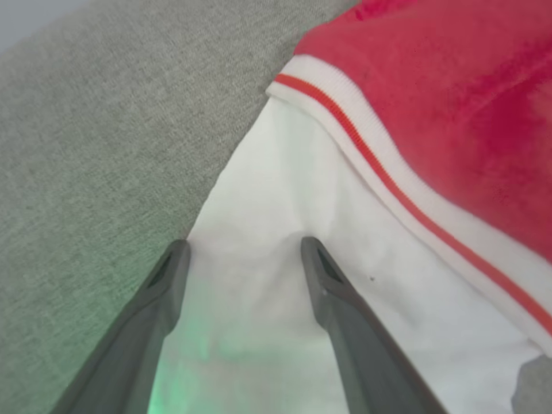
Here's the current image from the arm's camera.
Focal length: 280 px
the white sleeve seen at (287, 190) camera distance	11.3 cm
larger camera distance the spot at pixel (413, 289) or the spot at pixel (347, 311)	The spot at pixel (413, 289)
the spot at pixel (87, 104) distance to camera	10.2 cm
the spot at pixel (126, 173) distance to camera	10.1 cm
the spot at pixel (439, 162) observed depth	11.4 cm
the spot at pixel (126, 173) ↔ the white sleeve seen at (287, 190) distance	6.1 cm
